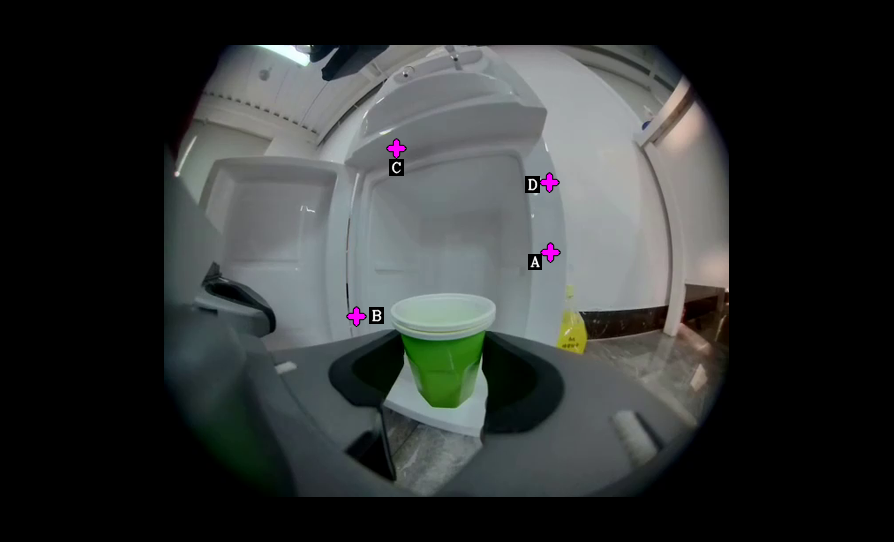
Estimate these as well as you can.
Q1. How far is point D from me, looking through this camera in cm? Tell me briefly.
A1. 10.4 cm.

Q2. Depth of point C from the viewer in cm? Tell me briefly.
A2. 14.8 cm or so.

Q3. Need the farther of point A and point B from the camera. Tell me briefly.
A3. Point B.

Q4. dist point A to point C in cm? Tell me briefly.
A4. Estimated: 23.5 cm.

